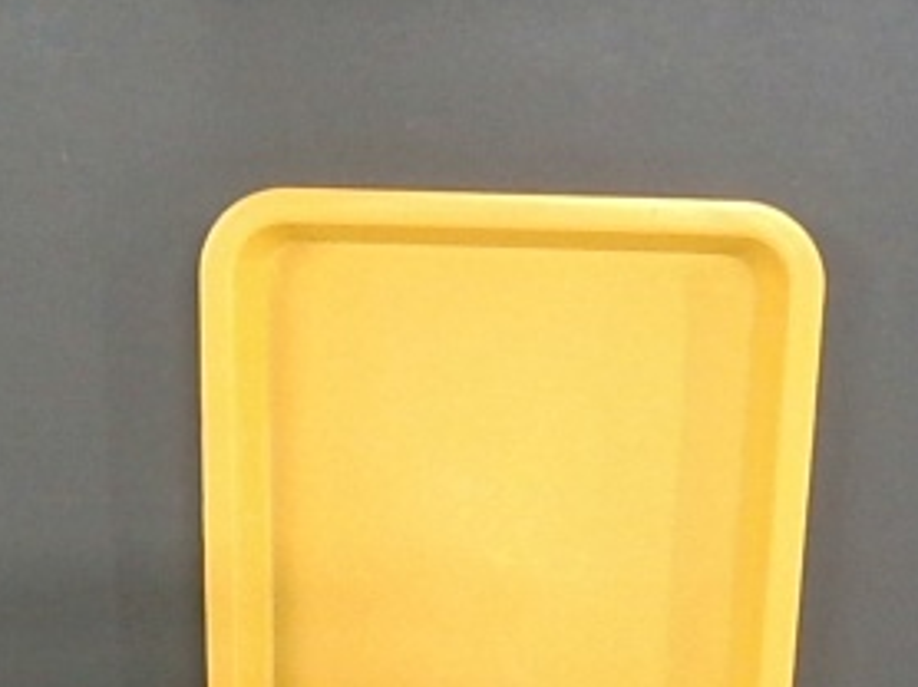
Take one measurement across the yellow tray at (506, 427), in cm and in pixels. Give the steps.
Real size ≈ 26.4 cm
Edges: (207, 545), (801, 562)
Size in pixels = √((801 − 207)² + (562 − 545)²) = 594 px
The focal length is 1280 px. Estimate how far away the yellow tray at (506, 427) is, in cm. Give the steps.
Distance from the camera = focal length × real size / size in pixels = 1280 × 26.4 / 594 = 56.9 cm
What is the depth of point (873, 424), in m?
0.576
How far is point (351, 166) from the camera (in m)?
0.559
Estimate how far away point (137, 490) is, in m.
0.593
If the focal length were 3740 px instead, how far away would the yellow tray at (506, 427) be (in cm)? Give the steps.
Distance from the camera = focal length × real size / size in pixels = 3740 × 26.4 / 594 = 166.2 cm
